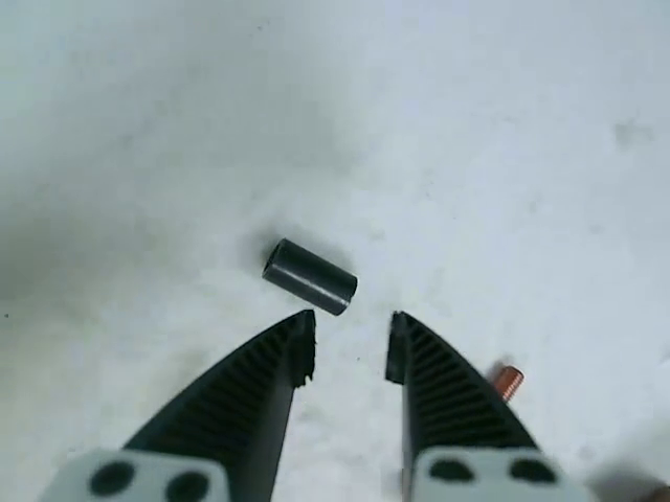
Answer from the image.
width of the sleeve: 1.7 cm
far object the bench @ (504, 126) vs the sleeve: the bench
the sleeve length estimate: 3.5 cm
